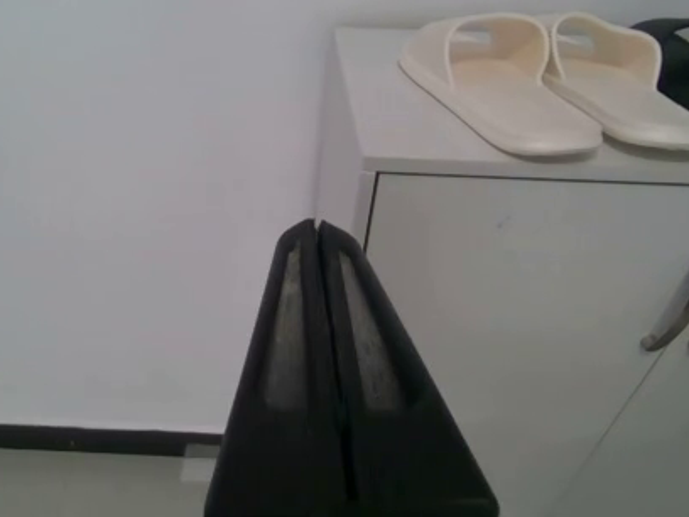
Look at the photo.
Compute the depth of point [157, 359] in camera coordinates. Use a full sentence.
The camera sees point [157, 359] at a depth of 0.664 metres.
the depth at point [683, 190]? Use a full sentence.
From the lens, point [683, 190] is about 0.312 metres away.
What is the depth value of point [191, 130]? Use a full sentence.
The distance between the lens and point [191, 130] is 0.499 metres.
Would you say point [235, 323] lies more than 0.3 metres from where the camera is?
Yes
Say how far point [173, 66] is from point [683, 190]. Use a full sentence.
Point [683, 190] lies at a distance from point [173, 66] of about 0.383 metres.
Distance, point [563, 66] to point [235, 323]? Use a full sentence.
Point [563, 66] and point [235, 323] sit about 0.432 metres from each other.
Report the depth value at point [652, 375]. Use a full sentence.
Seen from the camera, point [652, 375] lies at a depth of 0.405 metres.
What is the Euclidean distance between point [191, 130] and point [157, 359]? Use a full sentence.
The vector from point [191, 130] to point [157, 359] has a length of 0.309 metres.
